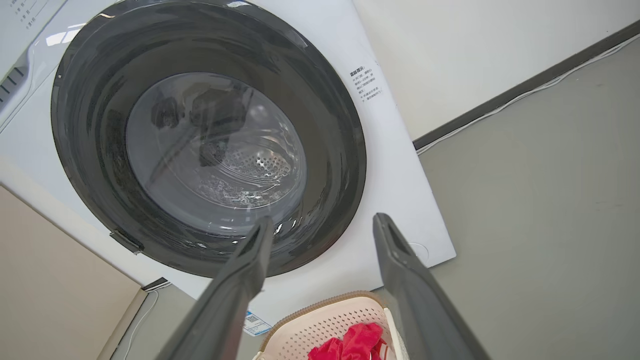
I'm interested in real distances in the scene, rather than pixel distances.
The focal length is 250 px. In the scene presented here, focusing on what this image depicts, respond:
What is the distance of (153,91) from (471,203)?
71.1 cm

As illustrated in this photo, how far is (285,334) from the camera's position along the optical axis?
51.7cm

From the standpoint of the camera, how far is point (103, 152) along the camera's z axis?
377mm

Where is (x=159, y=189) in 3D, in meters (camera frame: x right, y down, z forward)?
(-0.298, 0.016, 0.453)

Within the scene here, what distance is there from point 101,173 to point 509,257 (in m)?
0.762

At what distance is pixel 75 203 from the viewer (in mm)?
423

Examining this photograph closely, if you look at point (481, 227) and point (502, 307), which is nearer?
point (502, 307)

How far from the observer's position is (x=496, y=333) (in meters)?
0.417

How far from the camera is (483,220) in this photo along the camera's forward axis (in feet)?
1.899

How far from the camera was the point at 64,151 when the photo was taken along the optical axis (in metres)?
0.357

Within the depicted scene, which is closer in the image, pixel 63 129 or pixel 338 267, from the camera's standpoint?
pixel 63 129

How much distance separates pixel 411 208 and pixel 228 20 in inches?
15.78

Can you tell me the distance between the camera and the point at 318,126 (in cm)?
35.6

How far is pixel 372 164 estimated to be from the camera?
0.403m

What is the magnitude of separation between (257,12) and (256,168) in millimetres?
252

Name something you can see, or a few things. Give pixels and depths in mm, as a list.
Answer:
- basket (325, 320): 509 mm

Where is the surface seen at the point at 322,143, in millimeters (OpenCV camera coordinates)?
(2, -55, 371)

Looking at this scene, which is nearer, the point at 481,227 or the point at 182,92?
the point at 182,92
